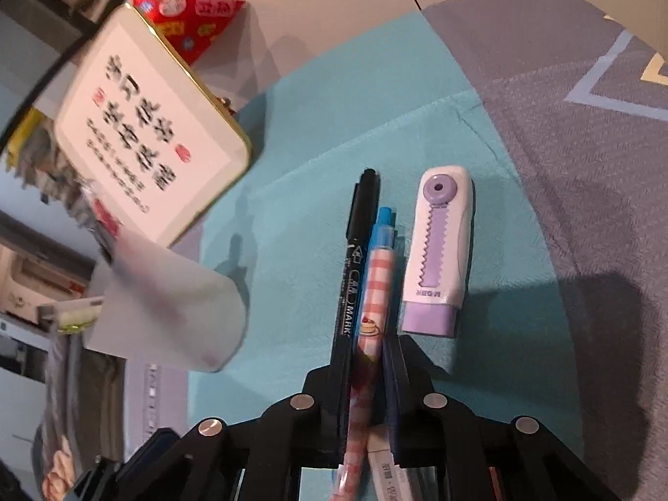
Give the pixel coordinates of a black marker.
column 355, row 250
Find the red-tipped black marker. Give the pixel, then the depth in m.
Red-tipped black marker not found.
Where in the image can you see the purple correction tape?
column 439, row 253
